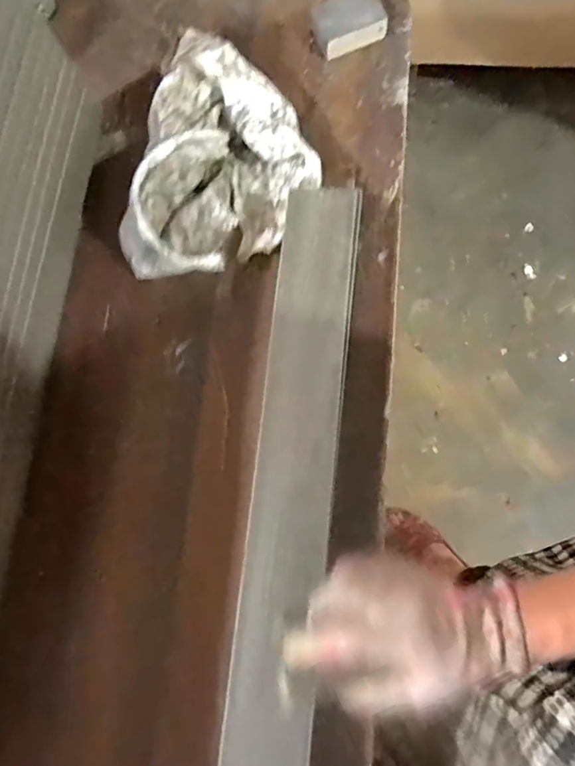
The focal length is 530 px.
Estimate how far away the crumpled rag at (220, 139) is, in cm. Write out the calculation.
Endpoints: (213, 34), (213, 272)
Physical size ≈ 22.4 cm
Size in pixels = 272 − 34 = 238 px
Depth = focal length × physical size / size in pixels = 530 × 22.4 / 238 = 49.9 cm
